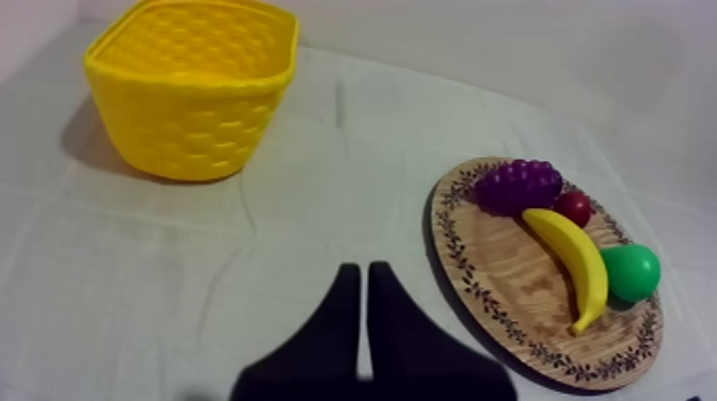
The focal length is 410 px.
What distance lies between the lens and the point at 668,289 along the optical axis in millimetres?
452

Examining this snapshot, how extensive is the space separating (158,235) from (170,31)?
276 mm

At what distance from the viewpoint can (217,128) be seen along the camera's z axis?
1.055 ft

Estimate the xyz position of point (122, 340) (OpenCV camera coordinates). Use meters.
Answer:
(-0.165, 0.096, 0.243)

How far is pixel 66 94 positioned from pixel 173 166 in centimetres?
23.9

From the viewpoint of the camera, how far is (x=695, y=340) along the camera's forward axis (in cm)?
39.0

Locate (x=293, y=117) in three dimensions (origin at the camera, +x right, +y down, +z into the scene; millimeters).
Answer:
(-78, -104, 493)

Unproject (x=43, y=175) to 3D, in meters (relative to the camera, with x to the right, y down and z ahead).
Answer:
(-0.311, -0.027, 0.319)

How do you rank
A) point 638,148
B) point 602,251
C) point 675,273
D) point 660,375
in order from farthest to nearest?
1. point 638,148
2. point 675,273
3. point 602,251
4. point 660,375

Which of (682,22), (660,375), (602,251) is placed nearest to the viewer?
(660,375)

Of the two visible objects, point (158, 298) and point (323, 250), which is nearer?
point (158, 298)

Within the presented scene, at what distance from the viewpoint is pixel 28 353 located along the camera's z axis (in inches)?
8.11

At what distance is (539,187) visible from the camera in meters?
0.429

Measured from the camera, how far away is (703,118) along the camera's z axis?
0.755 meters

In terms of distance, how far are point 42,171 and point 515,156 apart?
603 mm

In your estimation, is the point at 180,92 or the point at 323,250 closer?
the point at 180,92

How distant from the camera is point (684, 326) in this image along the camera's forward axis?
0.403m

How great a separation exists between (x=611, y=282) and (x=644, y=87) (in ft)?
1.883

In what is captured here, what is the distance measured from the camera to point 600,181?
23.71 inches

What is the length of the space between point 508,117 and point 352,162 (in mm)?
342

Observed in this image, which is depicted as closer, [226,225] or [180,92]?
[180,92]

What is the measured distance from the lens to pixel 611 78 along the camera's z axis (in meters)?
0.700

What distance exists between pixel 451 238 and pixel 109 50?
38.5cm
